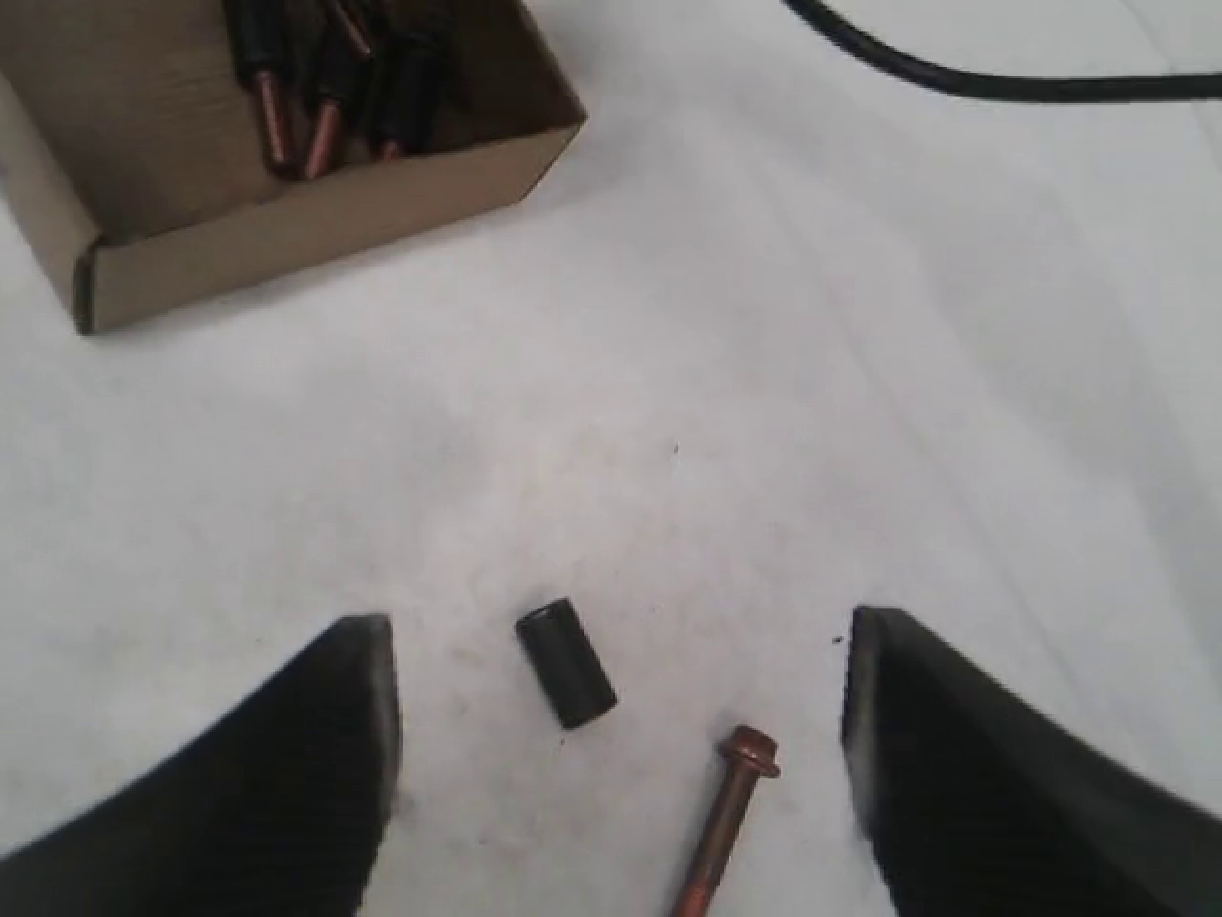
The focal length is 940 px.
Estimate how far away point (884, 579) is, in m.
0.358
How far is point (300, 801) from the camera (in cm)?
8.7
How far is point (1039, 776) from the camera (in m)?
0.079
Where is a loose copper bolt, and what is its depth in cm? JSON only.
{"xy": [724, 828], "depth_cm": 28.4}
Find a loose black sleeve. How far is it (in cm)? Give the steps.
Position in the image: (568, 661)
Edges: (539, 609), (593, 721)
Size in the image = sqrt((593 - 539)^2 + (721 - 609)^2) = 124 px
True size: about 3.5 cm
Depth = focal length * true size / size in the image = 940 * 3.5 / 124 = 26.5 cm
